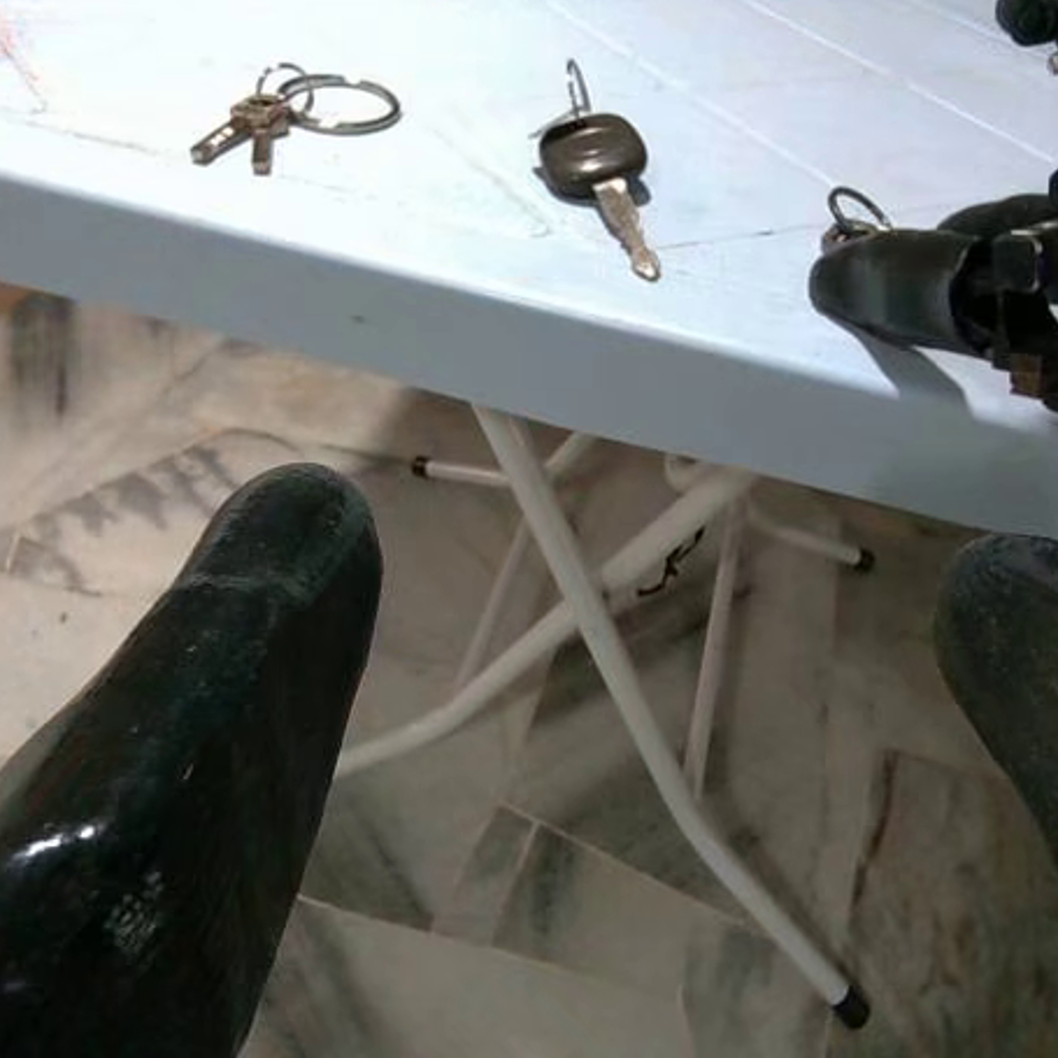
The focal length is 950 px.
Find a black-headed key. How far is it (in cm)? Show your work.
Position in the image: (594, 152)
Opposite edges: (582, 198), (644, 141)
Apparent size = sqrt((644 - 582)^2 + (198 - 141)^2) = 84 px
Actual size: about 2.8 cm
Depth = focal length * actual size / apparent size = 950 * 2.8 / 84 = 31.7 cm
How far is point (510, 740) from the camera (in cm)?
92.7
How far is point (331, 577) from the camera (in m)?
0.083
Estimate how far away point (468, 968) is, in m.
0.822
